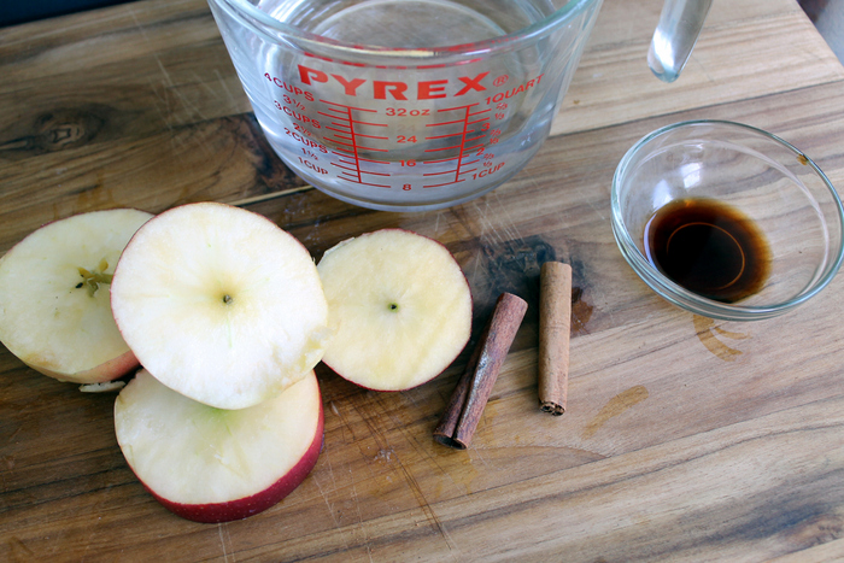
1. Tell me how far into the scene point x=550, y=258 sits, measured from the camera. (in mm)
Approx. 342 millimeters
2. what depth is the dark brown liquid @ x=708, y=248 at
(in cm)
Approx. 34.2 centimeters
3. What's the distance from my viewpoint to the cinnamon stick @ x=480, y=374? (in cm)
Approx. 30.8 centimeters
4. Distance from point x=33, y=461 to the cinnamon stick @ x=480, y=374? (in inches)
Approx. 6.4 inches
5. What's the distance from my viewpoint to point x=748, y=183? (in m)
Approx. 0.354 meters
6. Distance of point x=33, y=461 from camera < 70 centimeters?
Yep
